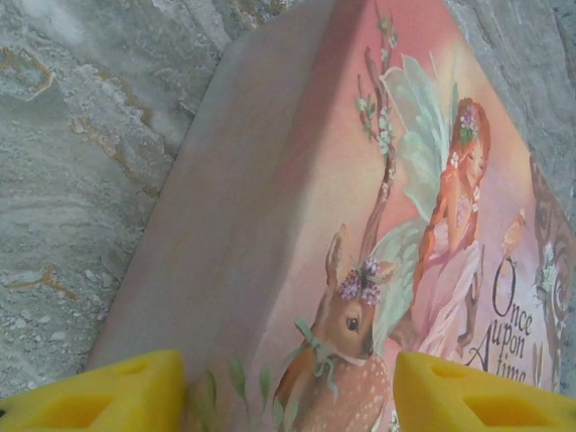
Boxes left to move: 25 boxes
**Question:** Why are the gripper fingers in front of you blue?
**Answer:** They aren't blue; the gripper fingers are yellow.

**Question:** Which is nearer to us in this shot, the point at (x=95, y=251) or the pink box @ (x=260, y=184)?
**Answer:** pink box @ (x=260, y=184)

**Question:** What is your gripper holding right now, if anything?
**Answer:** Nothing visible between the fingers

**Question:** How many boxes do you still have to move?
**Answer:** 25 boxes

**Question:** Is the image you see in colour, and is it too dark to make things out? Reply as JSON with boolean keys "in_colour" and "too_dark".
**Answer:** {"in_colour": true, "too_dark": false}

**Question:** which is deeper the point at (x=226, y=219) or the point at (x=480, y=375)
**Answer:** point at (x=226, y=219)

**Question:** Not the pixel distance, the real one: how far is the pink box @ (x=260, y=184) from the point at (x=95, y=251) in centimetres?
**Answer:** 7.5

**Question:** How far is the point at (x=24, y=50) from where the picture was taken in centimetres?
**Answer:** 12.6

